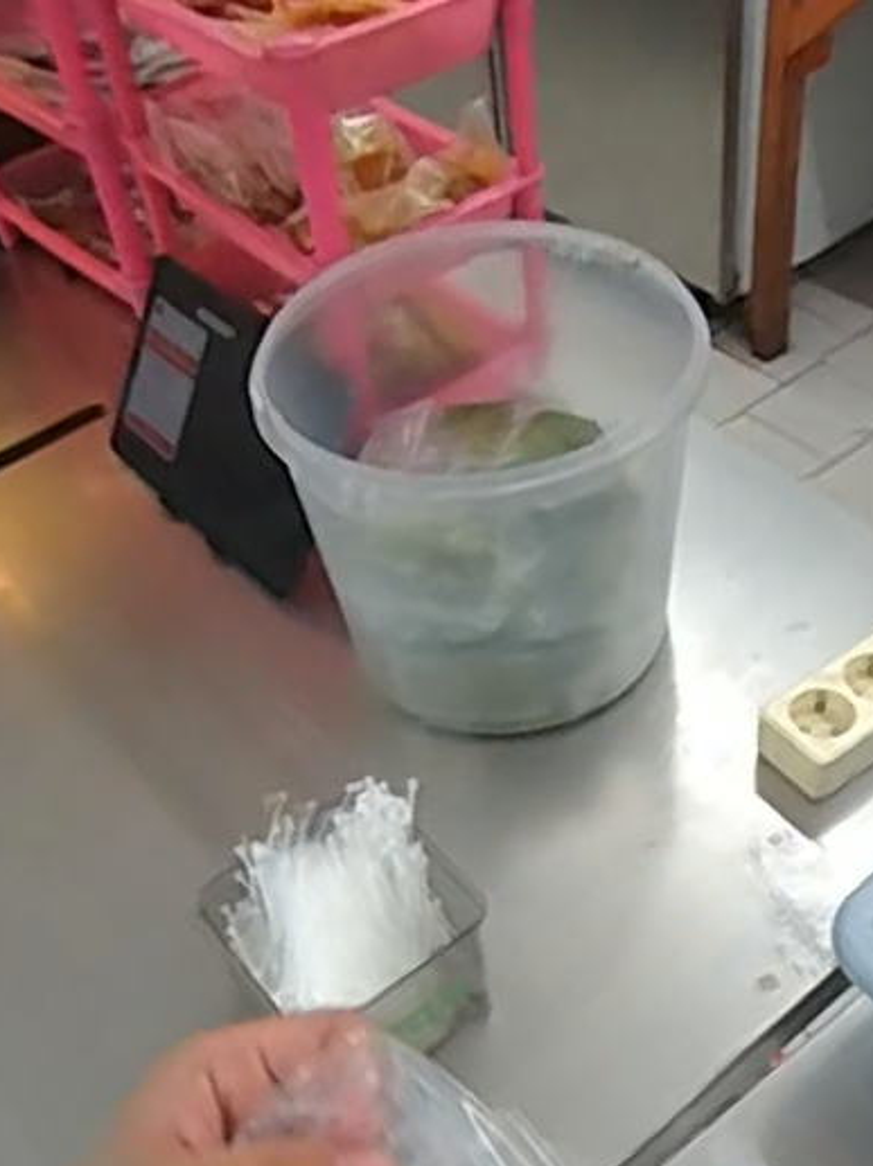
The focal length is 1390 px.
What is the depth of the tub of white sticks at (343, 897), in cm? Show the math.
Endpoints: (198, 912), (485, 912)
True size ≈ 14.7 cm
Size in the image = 485 - 198 = 287 px
Depth = focal length · true size / size in the image = 1390 · 14.7 / 287 = 71.2 cm
